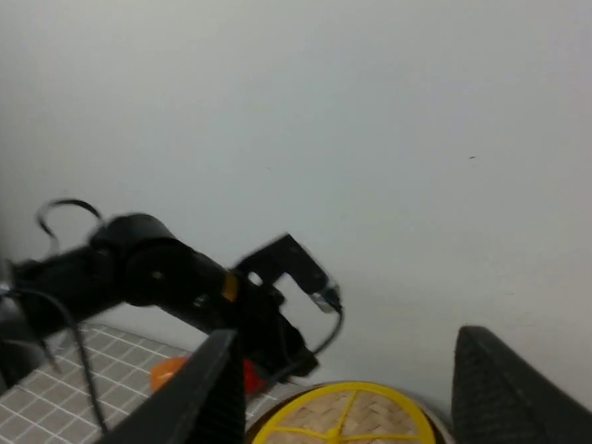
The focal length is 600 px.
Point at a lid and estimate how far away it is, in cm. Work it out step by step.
Pixel: (347, 417)
Opposite edges: (268, 412), (427, 412)
Size in the image = 427 - 268 = 159 px
Actual size: about 21.2 cm
Distance = focal length * actual size / size in the image = 600 * 21.2 / 159 = 80.0 cm
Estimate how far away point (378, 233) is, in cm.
72.4
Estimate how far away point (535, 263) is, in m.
0.639
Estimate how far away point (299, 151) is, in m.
0.720
